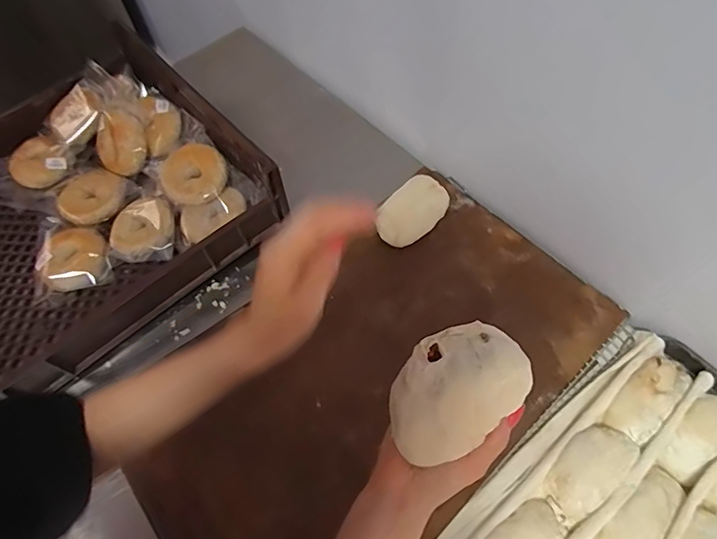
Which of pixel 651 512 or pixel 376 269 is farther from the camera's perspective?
pixel 376 269

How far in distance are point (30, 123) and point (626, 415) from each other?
3.372ft

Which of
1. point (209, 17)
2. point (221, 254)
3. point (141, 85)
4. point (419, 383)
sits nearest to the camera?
point (419, 383)

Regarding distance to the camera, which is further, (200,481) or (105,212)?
(105,212)

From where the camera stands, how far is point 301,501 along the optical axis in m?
0.601

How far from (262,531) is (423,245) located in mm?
461

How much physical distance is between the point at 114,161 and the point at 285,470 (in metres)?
0.571

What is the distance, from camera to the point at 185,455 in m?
0.586

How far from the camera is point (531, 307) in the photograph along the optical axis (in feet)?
2.349

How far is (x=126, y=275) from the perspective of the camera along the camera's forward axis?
0.756 metres

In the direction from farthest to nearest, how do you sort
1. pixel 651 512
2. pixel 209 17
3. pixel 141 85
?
pixel 209 17, pixel 141 85, pixel 651 512

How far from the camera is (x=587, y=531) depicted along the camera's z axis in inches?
21.96

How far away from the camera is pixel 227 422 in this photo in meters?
0.613

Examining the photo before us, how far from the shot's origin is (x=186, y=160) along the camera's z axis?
0.776 metres

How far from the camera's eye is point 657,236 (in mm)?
767

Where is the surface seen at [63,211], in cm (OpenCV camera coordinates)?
(-47.0, -9.3, 76.5)

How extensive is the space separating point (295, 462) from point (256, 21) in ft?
3.912

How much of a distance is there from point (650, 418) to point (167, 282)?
2.260ft

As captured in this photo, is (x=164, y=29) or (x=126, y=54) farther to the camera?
(x=164, y=29)

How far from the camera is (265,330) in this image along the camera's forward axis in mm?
336

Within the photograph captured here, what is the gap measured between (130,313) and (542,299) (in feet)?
1.993

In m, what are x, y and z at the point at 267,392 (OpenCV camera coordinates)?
(-0.121, 0.164, 0.640)

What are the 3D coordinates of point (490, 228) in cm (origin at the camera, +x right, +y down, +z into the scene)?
(21.4, -6.7, 77.9)
